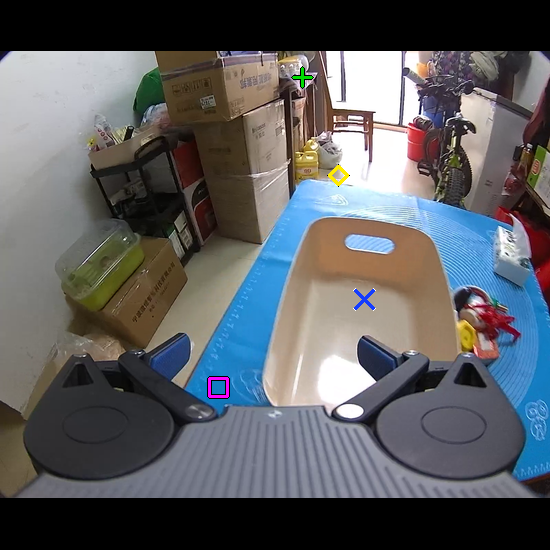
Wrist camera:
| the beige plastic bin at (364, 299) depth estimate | 41.7 cm. |
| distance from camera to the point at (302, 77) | 110.7 cm. |
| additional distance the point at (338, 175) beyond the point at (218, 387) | 135.7 cm. |
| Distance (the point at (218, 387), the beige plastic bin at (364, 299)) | 27.4 cm. |
